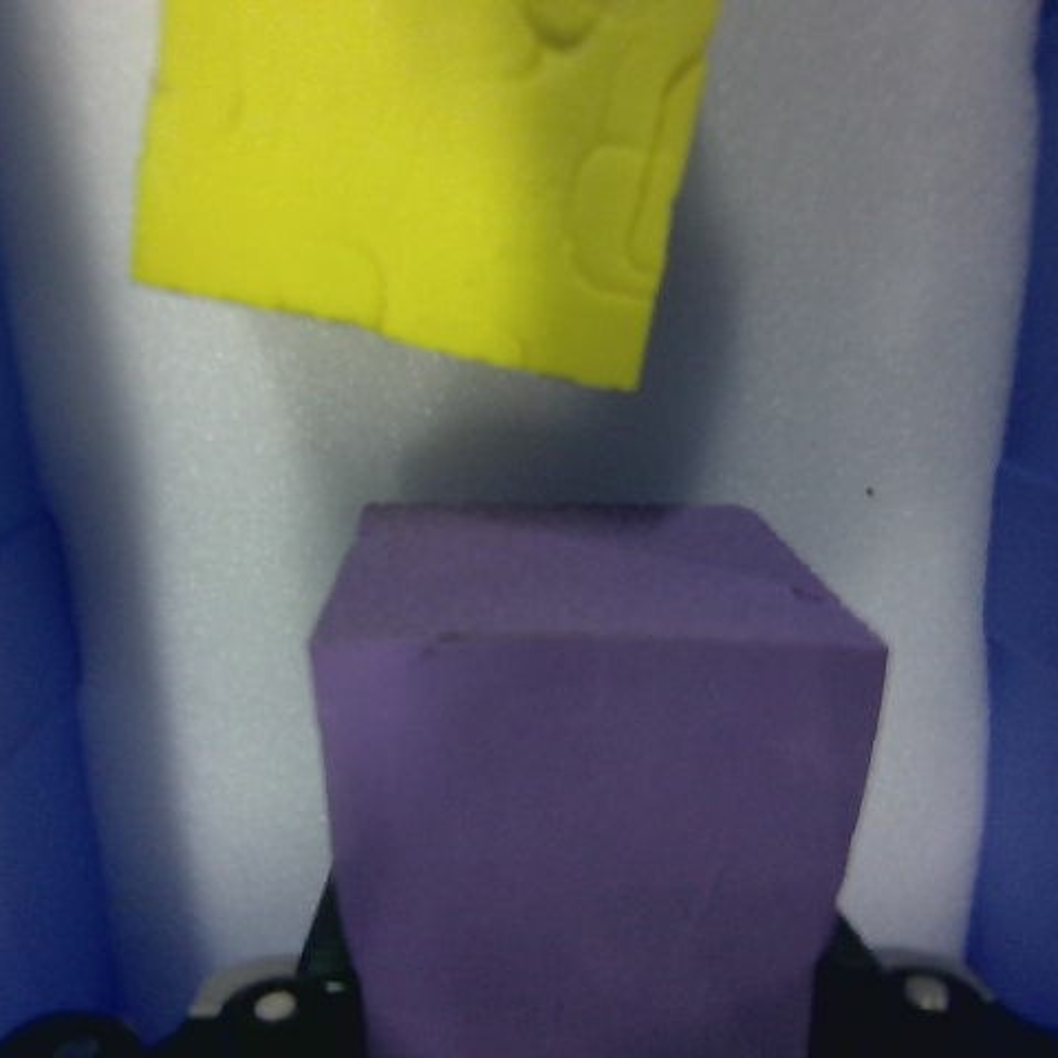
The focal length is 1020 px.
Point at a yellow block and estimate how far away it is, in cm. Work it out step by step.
Pixel: (422, 166)
Edges: (152, 96), (675, 198)
Apparent size = sqrt((675 - 152)^2 + (198 - 96)^2) = 533 px
Actual size ≈ 6.0 cm
Distance from the camera = focal length * actual size / apparent size = 1020 * 6.0 / 533 = 11.5 cm
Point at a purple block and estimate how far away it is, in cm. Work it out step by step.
Pixel: (598, 772)
Edges: (327, 782), (865, 782)
Apparent size = 865 - 327 = 538 px
Actual size ≈ 5.6 cm
Distance from the camera = focal length * actual size / apparent size = 1020 * 5.6 / 538 = 10.6 cm
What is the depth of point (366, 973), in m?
0.11
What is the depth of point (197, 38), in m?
0.11
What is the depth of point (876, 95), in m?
0.17
